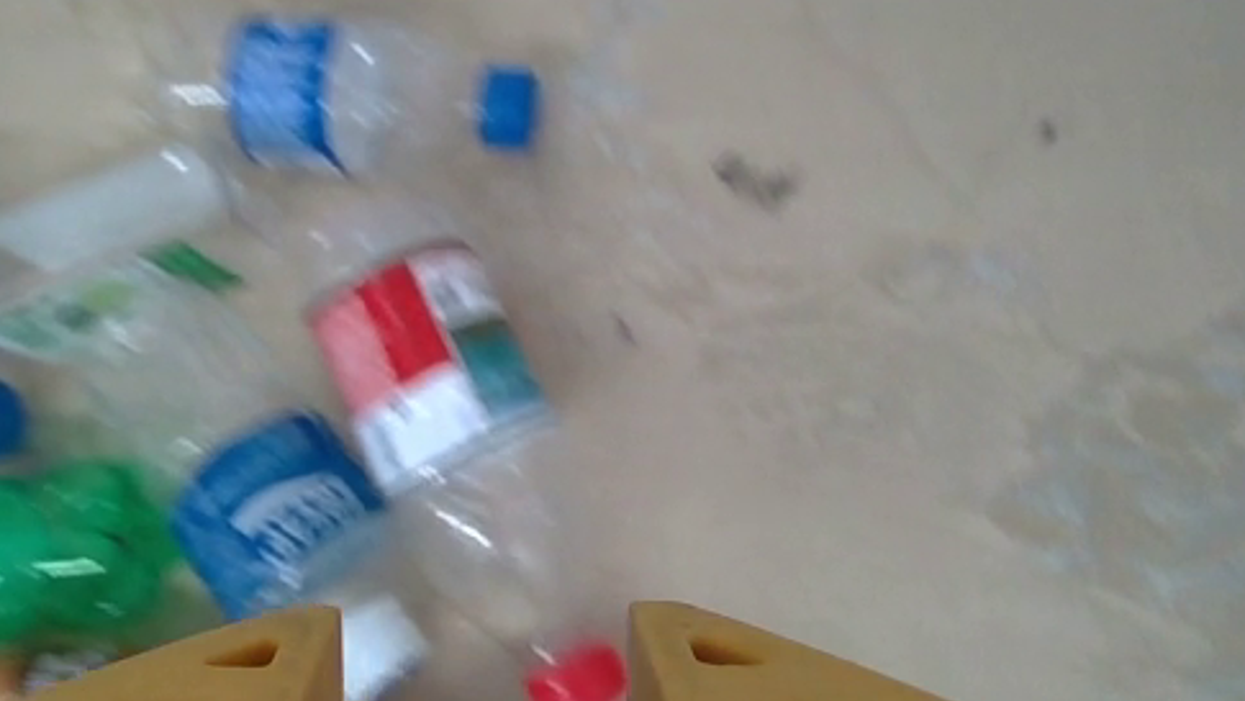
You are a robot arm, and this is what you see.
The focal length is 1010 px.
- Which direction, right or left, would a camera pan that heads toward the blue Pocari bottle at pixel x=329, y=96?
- Left
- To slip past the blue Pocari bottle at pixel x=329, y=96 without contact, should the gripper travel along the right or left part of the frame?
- Right
